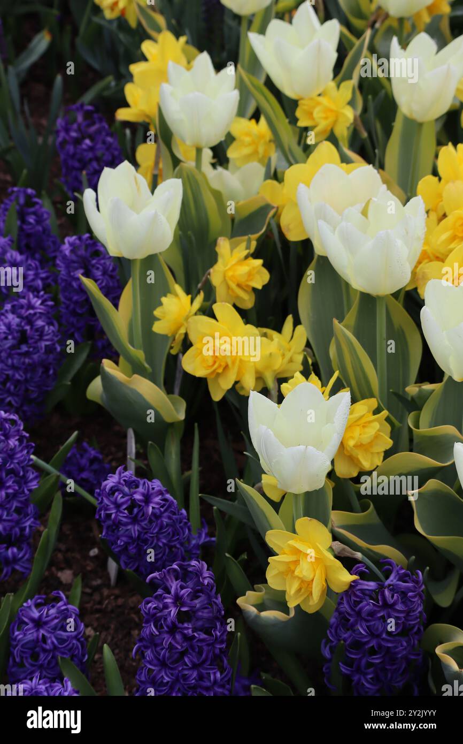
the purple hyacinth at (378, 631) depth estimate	0.987 m
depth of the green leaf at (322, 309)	1.239 m
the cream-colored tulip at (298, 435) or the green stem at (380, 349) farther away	the green stem
